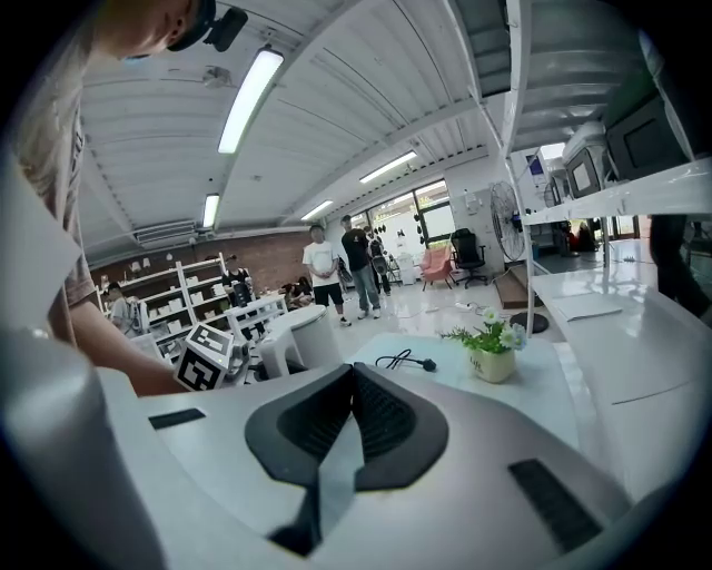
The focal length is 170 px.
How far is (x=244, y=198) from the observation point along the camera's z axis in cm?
297.9

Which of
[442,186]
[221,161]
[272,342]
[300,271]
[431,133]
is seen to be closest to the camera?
[272,342]

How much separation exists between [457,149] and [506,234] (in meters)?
2.123

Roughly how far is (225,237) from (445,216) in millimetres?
5613

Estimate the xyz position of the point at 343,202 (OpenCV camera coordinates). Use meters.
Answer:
(-0.405, -2.448, 4.893)

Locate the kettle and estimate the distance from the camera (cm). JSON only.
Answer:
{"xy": [300, 334], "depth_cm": 30.2}

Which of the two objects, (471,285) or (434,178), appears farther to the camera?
(434,178)

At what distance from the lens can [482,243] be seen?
3.013 metres

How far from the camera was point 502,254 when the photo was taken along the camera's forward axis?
281.7 cm

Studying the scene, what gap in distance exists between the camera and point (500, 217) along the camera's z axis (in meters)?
2.694

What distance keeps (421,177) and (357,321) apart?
3.746 meters

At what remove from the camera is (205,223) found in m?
2.520

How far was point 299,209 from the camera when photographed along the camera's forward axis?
404.0cm

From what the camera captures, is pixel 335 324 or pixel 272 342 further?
pixel 335 324

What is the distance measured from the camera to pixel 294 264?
4.990 m

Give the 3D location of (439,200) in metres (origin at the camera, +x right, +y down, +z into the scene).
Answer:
(2.115, -2.043, 3.777)

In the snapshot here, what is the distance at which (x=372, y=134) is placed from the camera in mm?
2068

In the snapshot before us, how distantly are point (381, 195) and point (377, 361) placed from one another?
4.754 m
